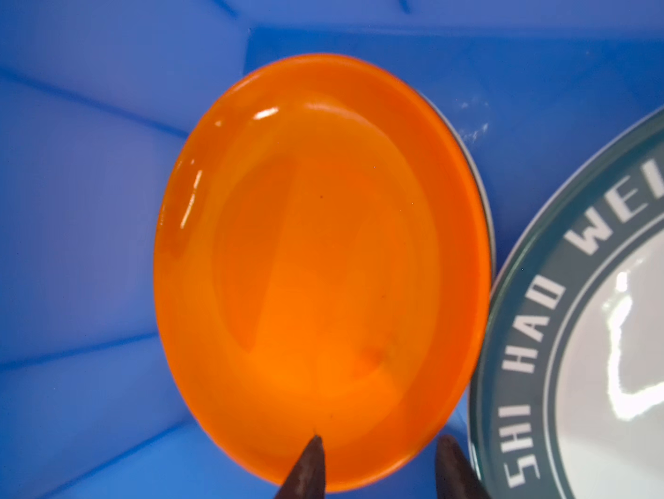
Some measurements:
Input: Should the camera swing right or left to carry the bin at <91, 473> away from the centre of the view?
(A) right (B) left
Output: A
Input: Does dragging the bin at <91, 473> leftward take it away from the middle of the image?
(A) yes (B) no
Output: A
